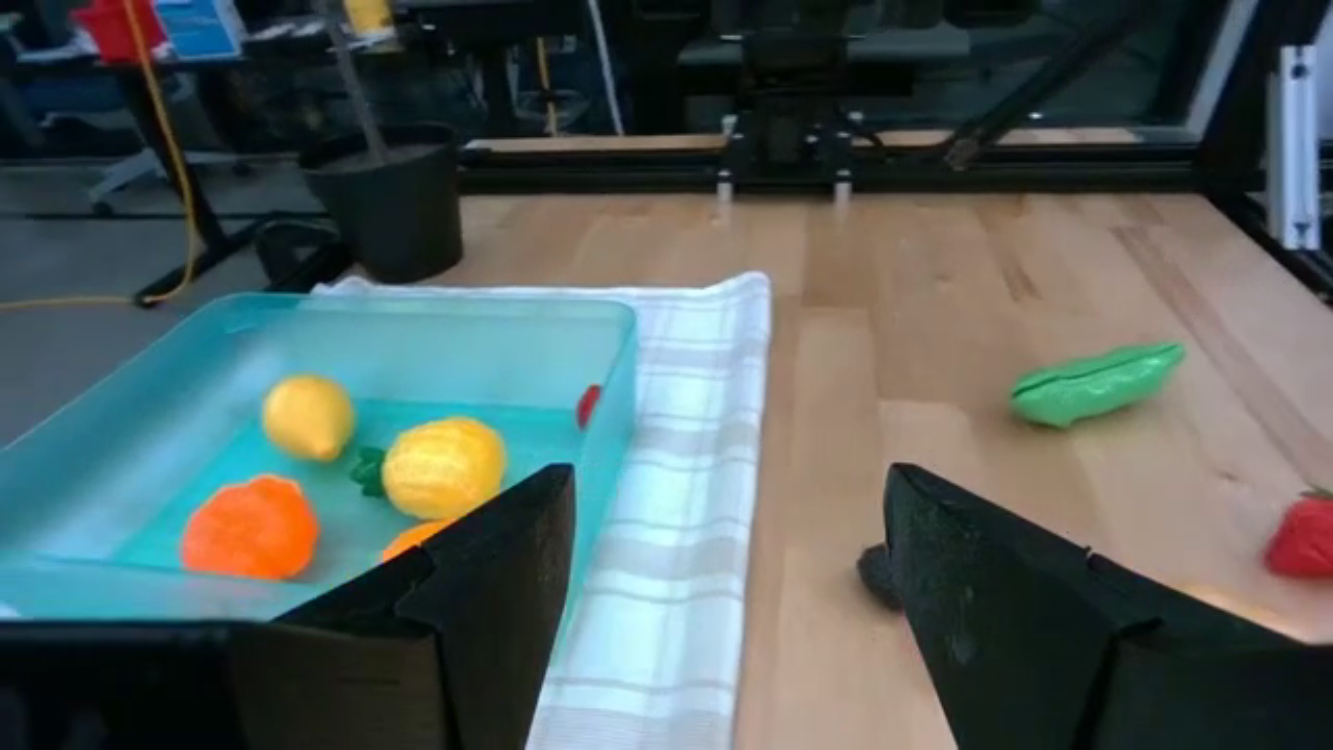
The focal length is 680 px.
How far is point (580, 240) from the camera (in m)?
0.578
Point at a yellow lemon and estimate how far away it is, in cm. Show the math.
Pixel: (442, 471)
Edge pixels: (382, 467), (505, 467)
Apparent size = 505 - 382 = 123 px
Real size ≈ 5.4 cm
Depth = focal length * real size / apparent size = 680 * 5.4 / 123 = 29.9 cm
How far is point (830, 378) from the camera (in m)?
0.397
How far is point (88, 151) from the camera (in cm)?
335.5
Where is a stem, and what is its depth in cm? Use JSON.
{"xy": [378, 148], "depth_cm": 50.2}
